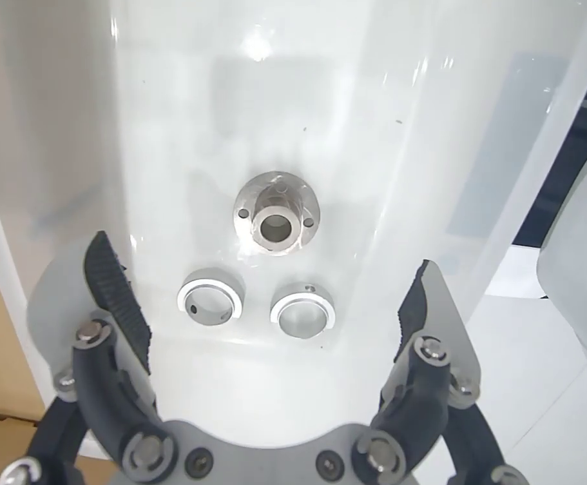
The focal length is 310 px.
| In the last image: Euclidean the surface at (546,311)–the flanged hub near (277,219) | 135.8 centimetres |
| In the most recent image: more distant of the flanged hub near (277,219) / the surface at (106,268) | The flanged hub near (277,219) |
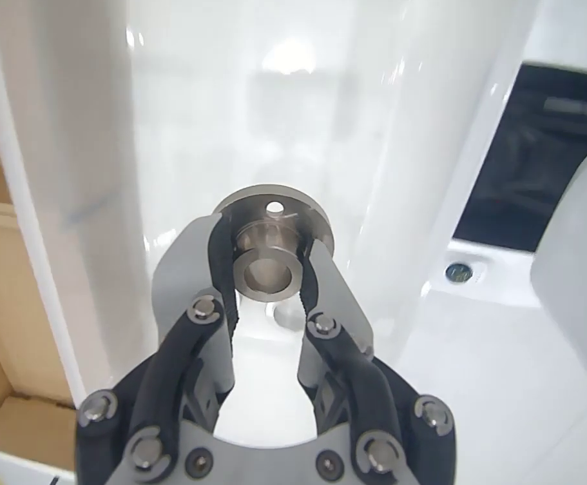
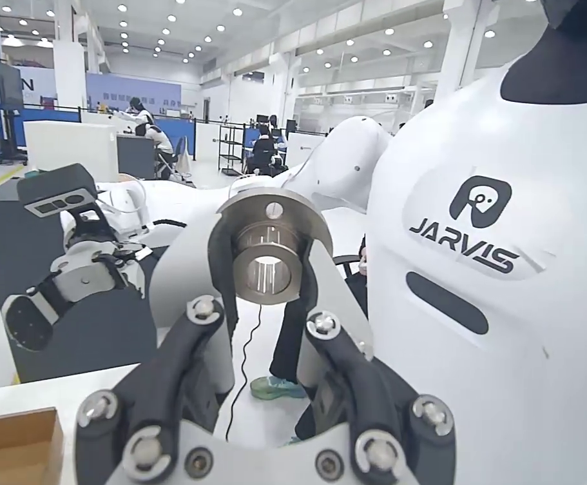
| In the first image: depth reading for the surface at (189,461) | 5.8 centimetres |
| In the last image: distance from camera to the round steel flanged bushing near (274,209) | 12.8 centimetres |
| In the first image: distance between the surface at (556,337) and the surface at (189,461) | 160.0 centimetres |
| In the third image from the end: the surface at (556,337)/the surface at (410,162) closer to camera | The surface at (410,162) |
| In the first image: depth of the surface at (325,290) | 23.7 centimetres |
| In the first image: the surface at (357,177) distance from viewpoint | 19.9 centimetres |
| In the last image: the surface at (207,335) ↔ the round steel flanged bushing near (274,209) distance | 6.1 centimetres |
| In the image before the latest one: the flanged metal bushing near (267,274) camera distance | 13.3 centimetres |
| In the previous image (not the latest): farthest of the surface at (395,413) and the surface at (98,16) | The surface at (98,16) |
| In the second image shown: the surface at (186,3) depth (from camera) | 17.3 centimetres |
